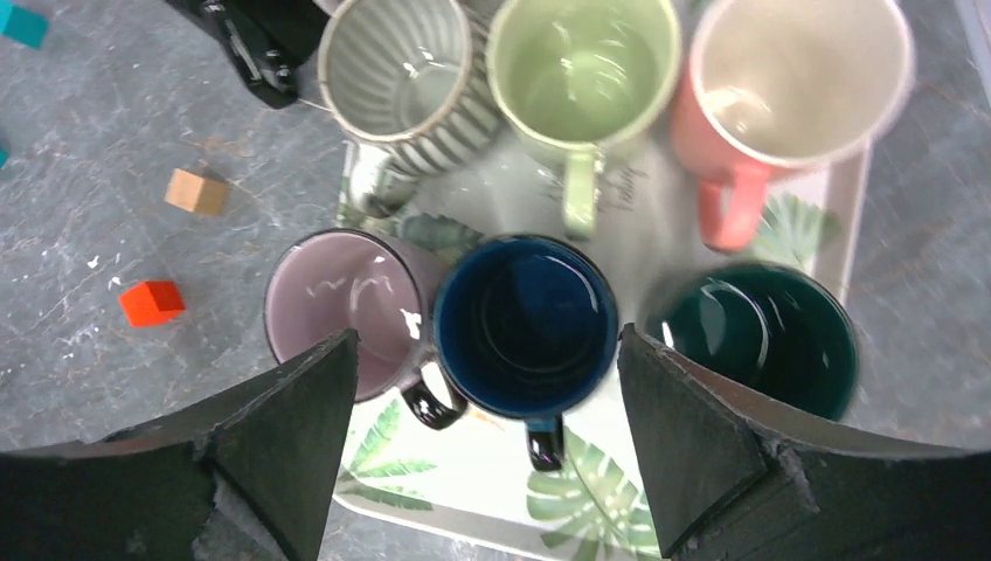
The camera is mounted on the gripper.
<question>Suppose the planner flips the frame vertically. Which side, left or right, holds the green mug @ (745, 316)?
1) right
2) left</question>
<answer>1</answer>
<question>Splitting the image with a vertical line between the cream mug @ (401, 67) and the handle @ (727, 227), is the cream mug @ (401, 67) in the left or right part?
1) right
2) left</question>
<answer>2</answer>
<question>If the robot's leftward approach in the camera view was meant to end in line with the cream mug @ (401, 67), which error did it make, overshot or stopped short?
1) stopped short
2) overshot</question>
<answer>1</answer>
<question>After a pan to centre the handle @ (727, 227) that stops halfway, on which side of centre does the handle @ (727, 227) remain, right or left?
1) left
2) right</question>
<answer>2</answer>
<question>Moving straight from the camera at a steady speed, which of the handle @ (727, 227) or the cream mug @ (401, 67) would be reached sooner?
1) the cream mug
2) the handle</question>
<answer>2</answer>
